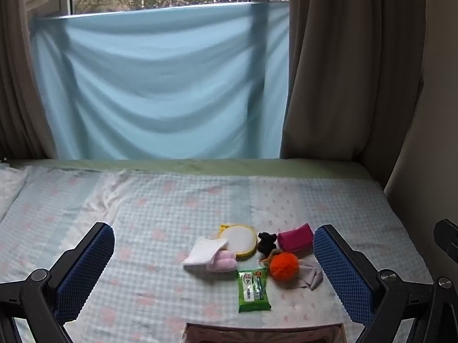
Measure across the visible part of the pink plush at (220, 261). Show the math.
Physical span ≈ 6.0 cm
Edges: (211, 261), (236, 261)
Apparent span = 236 - 211 = 25 px
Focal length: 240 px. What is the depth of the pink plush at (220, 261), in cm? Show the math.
Distance from the camera = focal length * physical span / apparent span = 240 * 6.0 / 25 = 57.6 cm
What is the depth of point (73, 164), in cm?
91.6
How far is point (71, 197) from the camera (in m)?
0.760
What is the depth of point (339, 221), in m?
0.657
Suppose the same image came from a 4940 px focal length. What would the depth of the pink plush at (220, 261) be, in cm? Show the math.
Distance from the camera = focal length * physical span / apparent span = 4940 * 6.0 / 25 = 1185.6 cm
